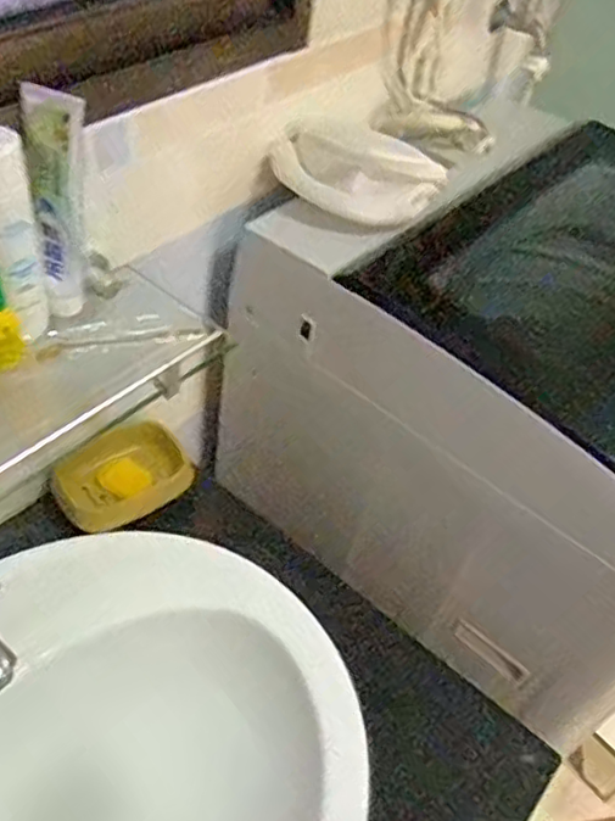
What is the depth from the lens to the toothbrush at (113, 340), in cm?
64.5
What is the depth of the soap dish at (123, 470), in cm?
83.8
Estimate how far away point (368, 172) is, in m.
0.765
